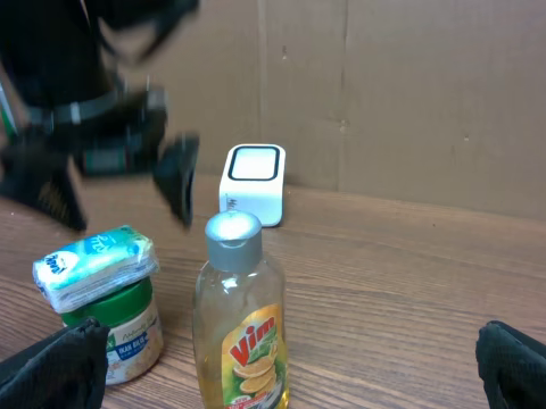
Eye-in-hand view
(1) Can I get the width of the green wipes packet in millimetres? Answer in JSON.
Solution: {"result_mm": 44}
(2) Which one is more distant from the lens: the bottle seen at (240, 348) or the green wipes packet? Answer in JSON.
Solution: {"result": "green wipes packet"}
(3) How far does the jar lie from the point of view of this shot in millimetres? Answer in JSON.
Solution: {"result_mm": 269}
